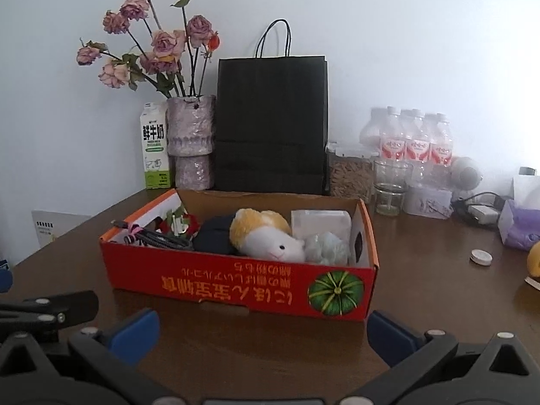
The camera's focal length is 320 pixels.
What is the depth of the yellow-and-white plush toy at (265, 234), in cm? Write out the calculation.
True size ≈ 9.0 cm
Edge pixels: (229, 231), (294, 238)
Size in the image = √((294 - 229)² + (238 - 231)²) = 65 px
Depth = focal length · true size / size in the image = 320 · 9.0 / 65 = 44.3 cm
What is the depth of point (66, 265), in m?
0.451
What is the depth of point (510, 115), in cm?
60.2
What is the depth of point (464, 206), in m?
0.663
